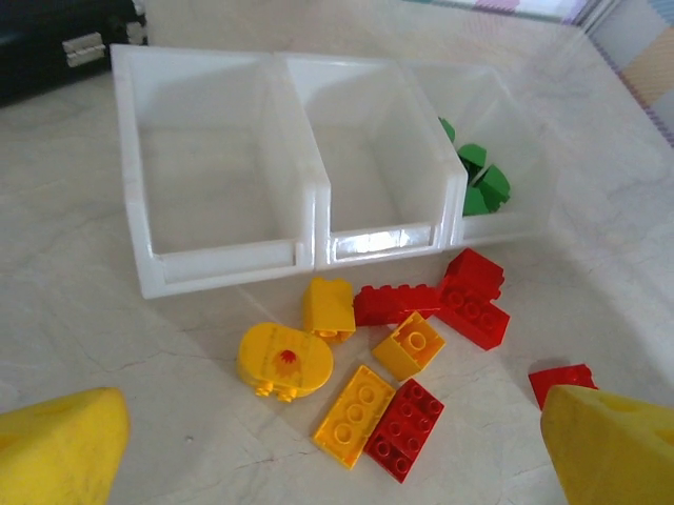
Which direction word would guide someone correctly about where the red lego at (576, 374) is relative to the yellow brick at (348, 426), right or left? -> right
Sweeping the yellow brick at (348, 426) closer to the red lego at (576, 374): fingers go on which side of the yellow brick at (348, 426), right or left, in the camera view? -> left
